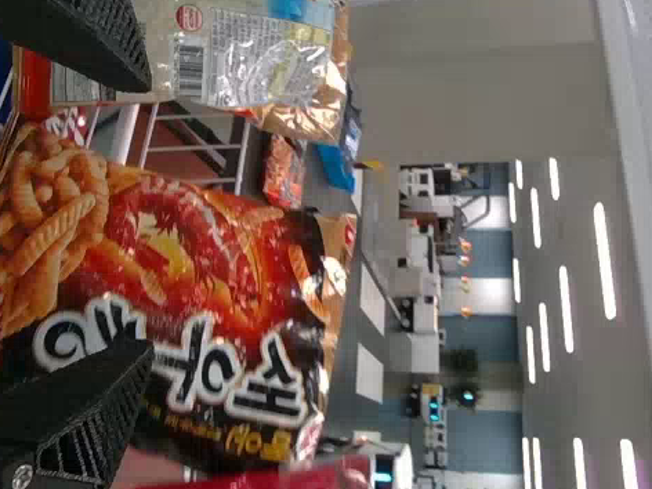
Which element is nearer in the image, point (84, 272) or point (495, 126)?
point (84, 272)

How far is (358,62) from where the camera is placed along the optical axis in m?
1.887

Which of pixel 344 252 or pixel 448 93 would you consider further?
pixel 448 93

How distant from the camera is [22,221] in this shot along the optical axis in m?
0.257

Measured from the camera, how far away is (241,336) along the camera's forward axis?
257 millimetres

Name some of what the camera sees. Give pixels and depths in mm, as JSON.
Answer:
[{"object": "beige bag", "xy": [234, 24], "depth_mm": 322}, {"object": "black-and-orange bag", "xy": [206, 260], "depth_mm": 262}]

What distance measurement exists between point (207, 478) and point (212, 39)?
0.236m

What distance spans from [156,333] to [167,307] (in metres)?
0.012

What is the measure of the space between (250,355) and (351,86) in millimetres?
1799

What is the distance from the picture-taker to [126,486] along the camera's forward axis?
0.247m

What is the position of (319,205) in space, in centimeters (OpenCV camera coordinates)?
(-1.7, -11.8, 162.3)

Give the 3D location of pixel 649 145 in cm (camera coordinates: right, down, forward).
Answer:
(19.5, -5.9, 31.1)

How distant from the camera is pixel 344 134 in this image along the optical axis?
164.7 cm

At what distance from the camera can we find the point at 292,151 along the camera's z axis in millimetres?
1257

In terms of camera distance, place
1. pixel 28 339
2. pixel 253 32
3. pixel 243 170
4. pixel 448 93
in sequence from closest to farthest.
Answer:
pixel 28 339, pixel 253 32, pixel 243 170, pixel 448 93

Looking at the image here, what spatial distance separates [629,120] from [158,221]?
11.02 inches

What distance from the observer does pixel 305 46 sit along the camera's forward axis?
1.152 feet

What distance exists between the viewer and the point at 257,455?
25.9cm
